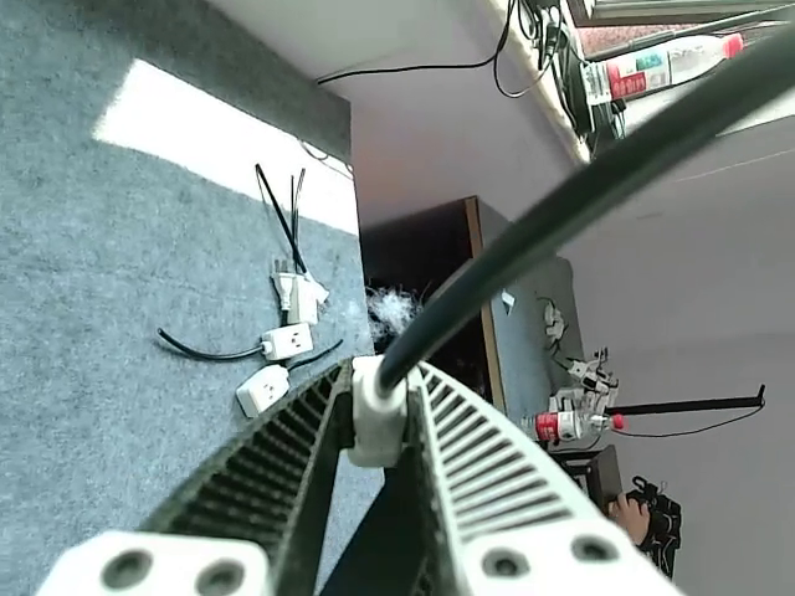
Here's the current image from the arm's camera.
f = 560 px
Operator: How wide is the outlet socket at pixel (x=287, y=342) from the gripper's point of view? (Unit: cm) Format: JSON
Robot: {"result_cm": 3.1}
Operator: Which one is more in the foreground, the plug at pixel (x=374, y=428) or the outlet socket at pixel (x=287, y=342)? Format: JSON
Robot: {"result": "plug"}
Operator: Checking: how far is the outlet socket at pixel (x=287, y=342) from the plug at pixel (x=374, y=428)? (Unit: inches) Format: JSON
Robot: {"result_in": 16.7}
